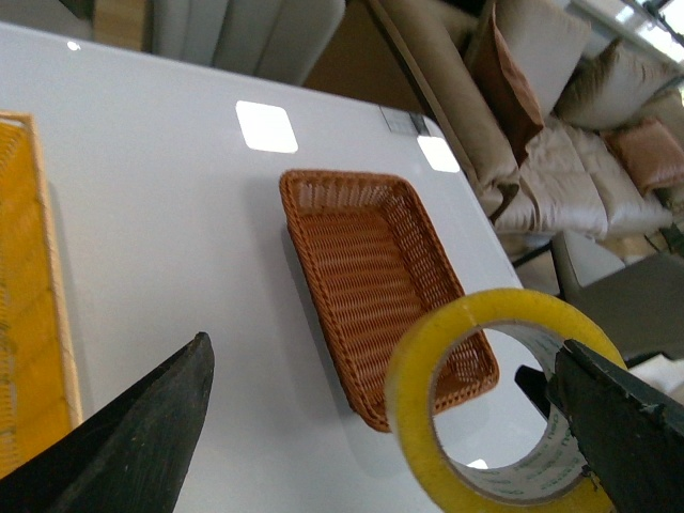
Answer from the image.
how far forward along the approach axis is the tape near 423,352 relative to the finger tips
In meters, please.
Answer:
0.033 meters
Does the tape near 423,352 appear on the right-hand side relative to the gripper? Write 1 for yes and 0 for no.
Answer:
1
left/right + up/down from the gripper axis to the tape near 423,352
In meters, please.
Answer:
0.019 meters to the right; 0.030 meters down
